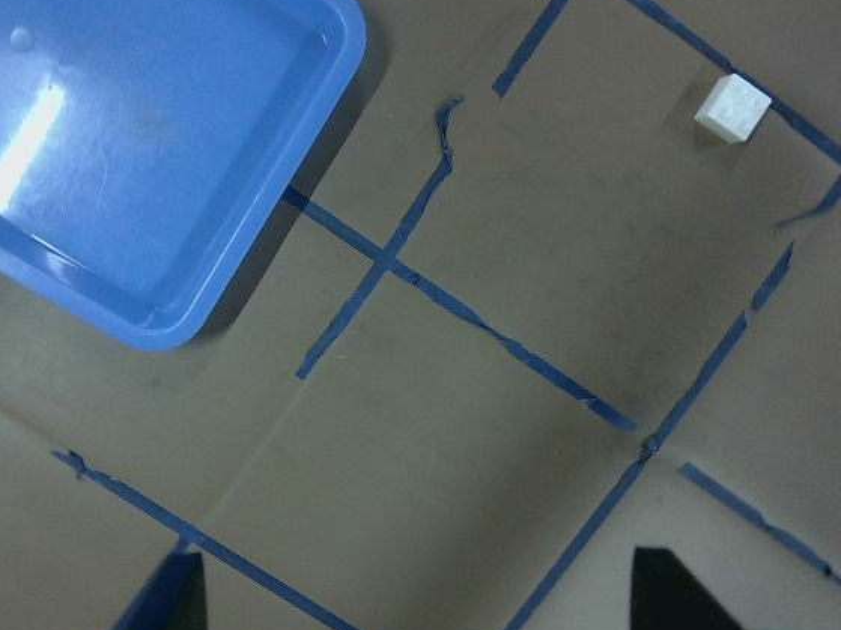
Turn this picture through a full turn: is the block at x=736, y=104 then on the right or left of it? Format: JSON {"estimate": "right"}
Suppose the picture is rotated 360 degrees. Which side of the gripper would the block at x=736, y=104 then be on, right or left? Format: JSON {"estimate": "right"}
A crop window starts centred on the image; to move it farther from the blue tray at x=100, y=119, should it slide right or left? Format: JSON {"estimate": "right"}
